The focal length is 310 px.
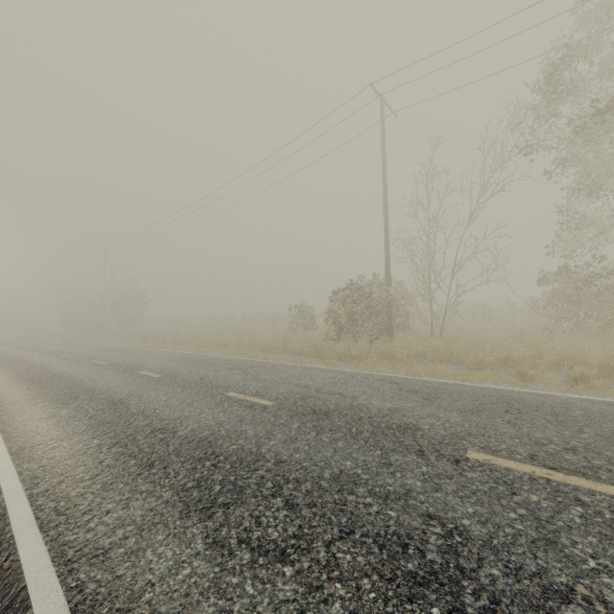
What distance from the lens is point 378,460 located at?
366 cm

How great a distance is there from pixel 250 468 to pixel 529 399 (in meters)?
5.09

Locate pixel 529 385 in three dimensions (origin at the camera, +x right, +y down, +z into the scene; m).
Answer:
(5.16, 1.82, 7.13)

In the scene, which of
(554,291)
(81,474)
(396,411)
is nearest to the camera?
(81,474)

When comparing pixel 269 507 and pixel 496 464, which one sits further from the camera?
pixel 496 464

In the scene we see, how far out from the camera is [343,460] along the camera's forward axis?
3.72m

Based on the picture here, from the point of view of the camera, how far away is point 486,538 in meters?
2.41

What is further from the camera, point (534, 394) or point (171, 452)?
point (534, 394)

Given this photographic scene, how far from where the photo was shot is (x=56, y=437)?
521 centimetres

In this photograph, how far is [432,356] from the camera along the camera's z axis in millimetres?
10523

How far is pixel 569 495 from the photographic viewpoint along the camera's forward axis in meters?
2.83

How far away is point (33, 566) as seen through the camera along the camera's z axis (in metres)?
2.57

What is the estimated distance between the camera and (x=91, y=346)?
20609mm

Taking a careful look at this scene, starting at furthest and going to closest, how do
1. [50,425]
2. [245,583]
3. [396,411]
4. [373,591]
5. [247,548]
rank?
1. [50,425]
2. [396,411]
3. [247,548]
4. [245,583]
5. [373,591]

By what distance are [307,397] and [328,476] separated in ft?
9.49

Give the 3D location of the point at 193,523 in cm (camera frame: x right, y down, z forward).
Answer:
(-107, 203, 288)

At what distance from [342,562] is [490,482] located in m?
1.79

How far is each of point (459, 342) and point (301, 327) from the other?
1178 cm

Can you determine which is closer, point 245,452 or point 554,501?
point 554,501

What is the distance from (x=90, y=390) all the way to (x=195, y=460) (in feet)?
19.5

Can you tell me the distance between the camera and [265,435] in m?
4.61

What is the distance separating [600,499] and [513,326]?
50.4 feet
